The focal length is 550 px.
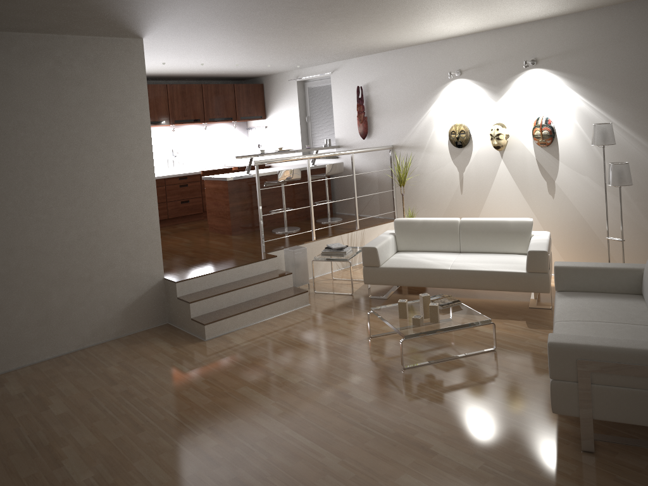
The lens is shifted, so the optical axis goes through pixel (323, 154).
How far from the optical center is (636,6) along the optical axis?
17.3 ft

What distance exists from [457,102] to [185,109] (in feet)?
14.4

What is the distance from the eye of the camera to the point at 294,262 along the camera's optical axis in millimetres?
6165

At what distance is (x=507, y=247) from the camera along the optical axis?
5650mm

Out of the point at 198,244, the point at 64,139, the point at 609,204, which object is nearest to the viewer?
the point at 64,139

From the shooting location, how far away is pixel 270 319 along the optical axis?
5.36 m

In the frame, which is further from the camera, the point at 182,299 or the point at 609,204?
the point at 609,204

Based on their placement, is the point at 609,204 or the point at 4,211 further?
the point at 609,204

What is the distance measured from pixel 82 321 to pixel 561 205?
493 centimetres

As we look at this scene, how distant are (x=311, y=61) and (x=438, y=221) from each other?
3.31 metres

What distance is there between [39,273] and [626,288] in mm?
4762

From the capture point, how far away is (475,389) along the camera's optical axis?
370 cm

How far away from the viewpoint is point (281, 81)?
9500 millimetres

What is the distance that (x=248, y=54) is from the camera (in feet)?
22.7

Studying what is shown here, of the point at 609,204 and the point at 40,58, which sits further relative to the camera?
the point at 609,204

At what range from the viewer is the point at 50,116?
4.82 meters

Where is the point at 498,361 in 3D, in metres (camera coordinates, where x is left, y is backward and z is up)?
(-1.29, -4.09, -1.53)

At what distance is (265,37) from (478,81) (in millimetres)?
2616

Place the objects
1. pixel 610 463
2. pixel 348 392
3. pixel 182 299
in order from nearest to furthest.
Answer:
pixel 610 463 < pixel 348 392 < pixel 182 299

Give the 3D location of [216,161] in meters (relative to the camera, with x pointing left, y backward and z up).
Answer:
(1.93, -9.98, -0.13)

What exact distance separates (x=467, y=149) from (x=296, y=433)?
4358 mm

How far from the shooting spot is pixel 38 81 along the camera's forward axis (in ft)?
15.6

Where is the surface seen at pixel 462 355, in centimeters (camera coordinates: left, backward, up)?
(-105, -422, -153)
